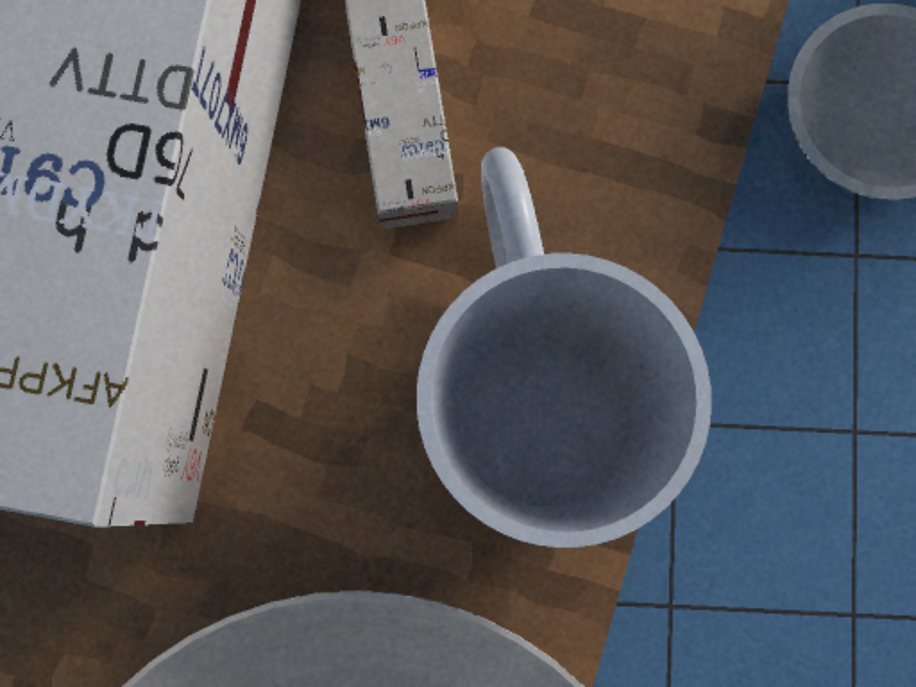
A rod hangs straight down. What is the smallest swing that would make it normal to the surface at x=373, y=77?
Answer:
0 deg.
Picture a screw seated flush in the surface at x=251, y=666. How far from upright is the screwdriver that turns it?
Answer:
40 deg.
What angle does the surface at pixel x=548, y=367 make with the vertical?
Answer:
90 deg.
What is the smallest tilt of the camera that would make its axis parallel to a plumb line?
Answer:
8 deg.
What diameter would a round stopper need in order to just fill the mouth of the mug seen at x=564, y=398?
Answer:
0.067 m.
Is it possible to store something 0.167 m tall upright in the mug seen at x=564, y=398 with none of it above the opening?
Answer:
No.
